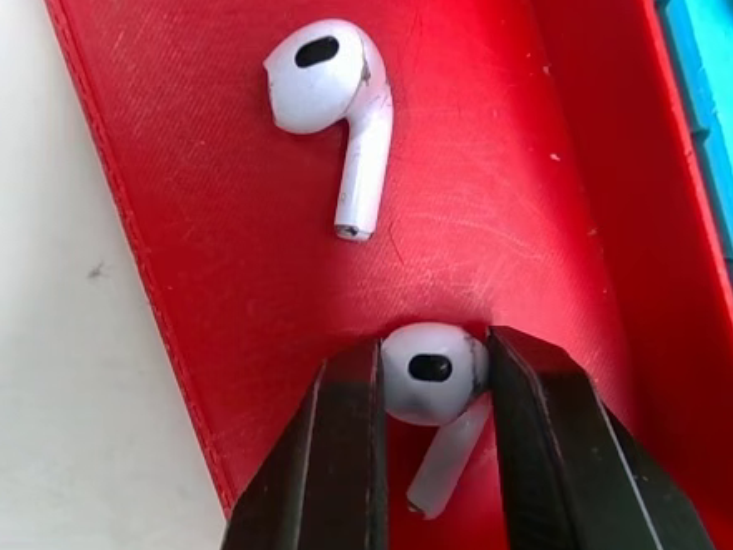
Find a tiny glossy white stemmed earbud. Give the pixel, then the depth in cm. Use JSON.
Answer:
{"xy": [426, 373], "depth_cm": 9.8}

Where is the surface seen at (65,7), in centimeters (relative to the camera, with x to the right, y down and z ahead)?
(-4.8, -4.3, 10.5)

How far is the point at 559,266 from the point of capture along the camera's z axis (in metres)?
0.11

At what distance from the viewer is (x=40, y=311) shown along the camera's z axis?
0.11 metres

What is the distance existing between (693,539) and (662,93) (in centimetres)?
5.9

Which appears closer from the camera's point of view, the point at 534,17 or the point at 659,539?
the point at 659,539

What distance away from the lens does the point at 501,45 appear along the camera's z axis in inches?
4.37

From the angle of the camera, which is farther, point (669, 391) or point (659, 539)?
point (669, 391)

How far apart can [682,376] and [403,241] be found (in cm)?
5.0

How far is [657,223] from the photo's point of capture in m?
0.10

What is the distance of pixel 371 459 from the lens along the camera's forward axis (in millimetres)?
67

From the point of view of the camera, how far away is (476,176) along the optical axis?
0.11 meters

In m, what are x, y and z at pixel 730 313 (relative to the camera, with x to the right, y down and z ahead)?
(0.051, 0.005, 0.088)

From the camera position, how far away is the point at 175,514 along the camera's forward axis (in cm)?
11.0

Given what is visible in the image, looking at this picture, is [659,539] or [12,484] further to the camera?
[12,484]

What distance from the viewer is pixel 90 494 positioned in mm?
109

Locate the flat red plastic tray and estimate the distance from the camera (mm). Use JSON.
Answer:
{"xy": [170, 90], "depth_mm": 106}

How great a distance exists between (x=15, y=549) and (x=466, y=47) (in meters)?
0.11
